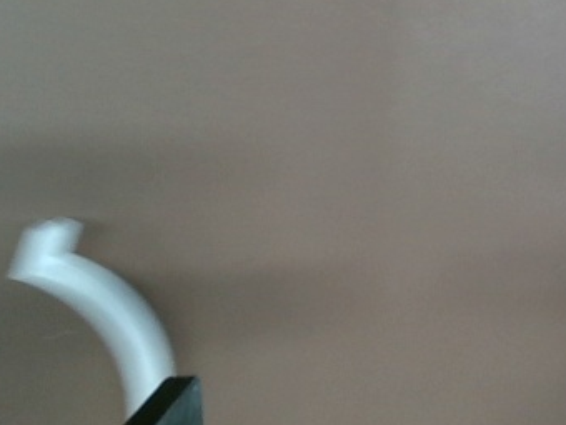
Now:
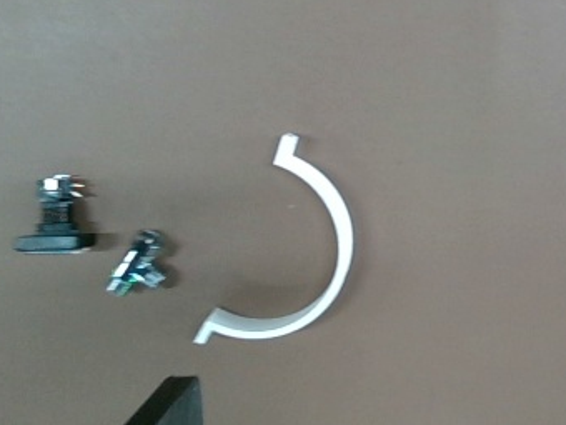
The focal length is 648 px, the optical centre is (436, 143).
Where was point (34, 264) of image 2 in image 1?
out of view
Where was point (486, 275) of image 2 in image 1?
[376, 419]
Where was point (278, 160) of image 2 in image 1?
[38, 262]
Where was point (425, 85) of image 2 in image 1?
[287, 143]
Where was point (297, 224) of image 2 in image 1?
[73, 360]
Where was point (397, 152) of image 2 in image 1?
[240, 245]
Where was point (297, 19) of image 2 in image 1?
[72, 31]
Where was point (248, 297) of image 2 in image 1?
out of view
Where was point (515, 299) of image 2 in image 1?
out of view
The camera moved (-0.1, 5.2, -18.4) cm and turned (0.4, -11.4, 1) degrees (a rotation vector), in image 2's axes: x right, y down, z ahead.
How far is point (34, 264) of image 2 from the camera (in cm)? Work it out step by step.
Same point in image 1: out of view, so can't triangulate
Estimated depth ≈ 55.9 cm
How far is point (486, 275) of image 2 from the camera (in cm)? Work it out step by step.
Same point in image 1: (376, 419)
Lens distortion: small
With the camera's turn undone = (376, 419) rotated by (-0.4, 11.4, -1) degrees = (510, 425)
Disparity in y = 425 − 275 = 150 px
Pixels from centre = 425 − 143 = 282 px
Depth = (focal length × move down − pixels from centre × move ahead) / disparity = (648 × 5.2 − 282 × (-18.4)) / 150 = (3369.6 − (-5188.8)) / 150 = 8558.4 / 150 = 57.1 cm
